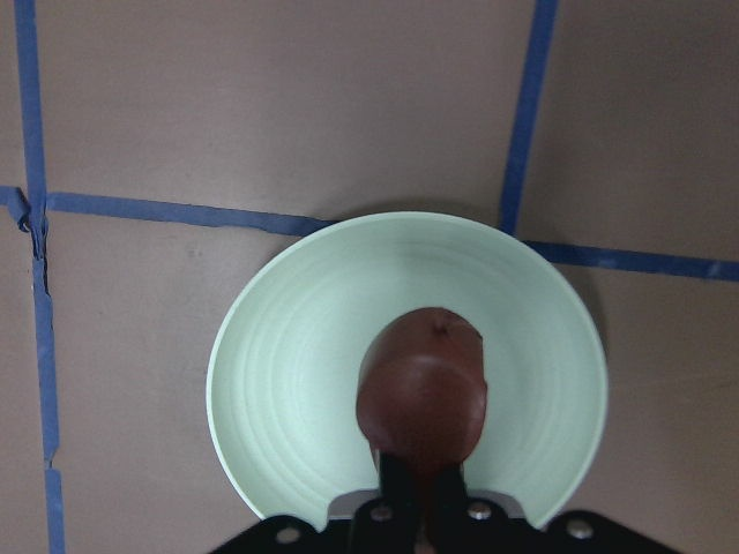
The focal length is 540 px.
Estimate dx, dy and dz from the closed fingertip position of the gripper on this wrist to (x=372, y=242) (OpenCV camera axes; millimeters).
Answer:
(-13, -75, 99)

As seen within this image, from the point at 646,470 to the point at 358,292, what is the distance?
0.633ft

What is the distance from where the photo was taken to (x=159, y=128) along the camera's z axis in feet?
0.86

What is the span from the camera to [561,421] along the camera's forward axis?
0.28 m

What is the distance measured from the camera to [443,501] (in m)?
0.12

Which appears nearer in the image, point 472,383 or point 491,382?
point 472,383

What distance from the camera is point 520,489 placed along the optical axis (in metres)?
0.29

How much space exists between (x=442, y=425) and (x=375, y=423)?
0.064 feet

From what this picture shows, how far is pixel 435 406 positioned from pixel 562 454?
6.53 inches

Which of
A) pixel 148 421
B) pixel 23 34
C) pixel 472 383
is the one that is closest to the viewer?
pixel 472 383

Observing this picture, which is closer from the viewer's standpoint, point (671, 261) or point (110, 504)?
point (671, 261)

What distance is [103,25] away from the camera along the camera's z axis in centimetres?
25.1

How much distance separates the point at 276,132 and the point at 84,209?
10.8 cm

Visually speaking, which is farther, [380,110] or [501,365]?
[501,365]

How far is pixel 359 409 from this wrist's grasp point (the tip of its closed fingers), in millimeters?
25

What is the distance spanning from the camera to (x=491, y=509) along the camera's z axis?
0.11 metres

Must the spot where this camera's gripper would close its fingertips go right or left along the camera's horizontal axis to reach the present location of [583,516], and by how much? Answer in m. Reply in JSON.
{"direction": "right", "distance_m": 0.030}

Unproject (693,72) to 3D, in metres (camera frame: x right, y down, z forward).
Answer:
(0.148, -0.096, 0.247)

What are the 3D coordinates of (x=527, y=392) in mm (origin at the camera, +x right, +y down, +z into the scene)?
(83, 61, 286)

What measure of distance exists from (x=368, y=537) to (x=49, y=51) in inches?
10.52

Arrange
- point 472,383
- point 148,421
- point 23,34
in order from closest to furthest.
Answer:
point 472,383
point 23,34
point 148,421

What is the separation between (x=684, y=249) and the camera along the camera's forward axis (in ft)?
0.88

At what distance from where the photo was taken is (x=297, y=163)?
0.27m

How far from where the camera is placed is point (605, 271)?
27.3cm

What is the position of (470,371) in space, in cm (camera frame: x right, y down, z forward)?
(2.8, 2.7, 15.4)

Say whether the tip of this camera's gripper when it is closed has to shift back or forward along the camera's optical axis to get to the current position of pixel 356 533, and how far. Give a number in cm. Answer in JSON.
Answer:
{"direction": "back", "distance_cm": 5.2}

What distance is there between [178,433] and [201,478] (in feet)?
0.10
